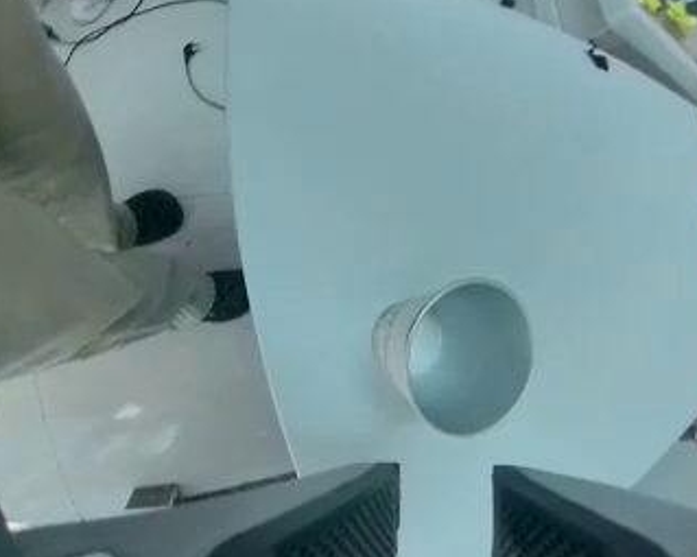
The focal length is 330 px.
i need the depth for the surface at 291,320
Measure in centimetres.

That's 17.6 centimetres.

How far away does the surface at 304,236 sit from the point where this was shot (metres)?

Depth: 0.179 metres.

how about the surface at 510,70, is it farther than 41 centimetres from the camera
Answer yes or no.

No.

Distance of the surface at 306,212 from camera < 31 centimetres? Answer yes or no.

Yes.

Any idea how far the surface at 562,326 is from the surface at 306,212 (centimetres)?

About 21.0 centimetres, straight-line.

